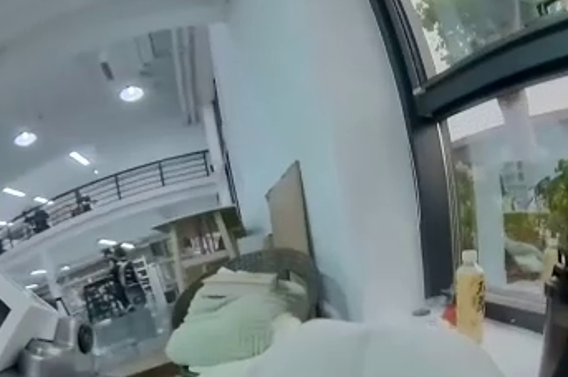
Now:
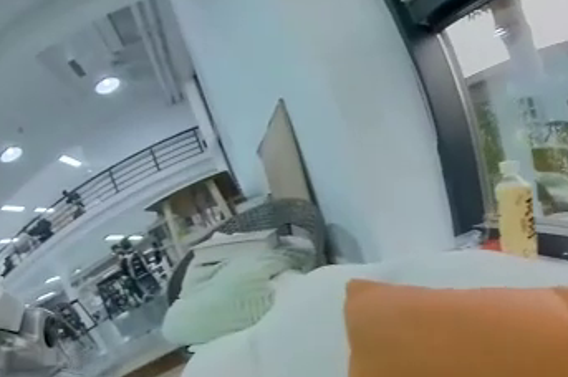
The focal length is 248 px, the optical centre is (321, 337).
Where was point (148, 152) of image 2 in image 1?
[156, 166]
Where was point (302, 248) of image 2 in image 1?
[297, 294]
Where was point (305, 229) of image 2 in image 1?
[302, 277]
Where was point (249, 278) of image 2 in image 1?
[253, 317]
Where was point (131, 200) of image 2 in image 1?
[131, 209]
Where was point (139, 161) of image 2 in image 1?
[146, 172]
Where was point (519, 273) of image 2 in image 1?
[454, 343]
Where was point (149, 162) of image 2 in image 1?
[155, 176]
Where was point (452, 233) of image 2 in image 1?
[423, 296]
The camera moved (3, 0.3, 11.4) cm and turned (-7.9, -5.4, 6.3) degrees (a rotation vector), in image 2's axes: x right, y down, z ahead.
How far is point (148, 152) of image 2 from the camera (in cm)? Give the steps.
In image 1: (156, 166)
Lens distortion: too large to triangulate
Estimated depth ≈ 448.3 cm
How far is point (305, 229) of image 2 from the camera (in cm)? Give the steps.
In image 1: (302, 277)
Lens distortion: too large to triangulate
Estimated depth ≈ 70.4 cm
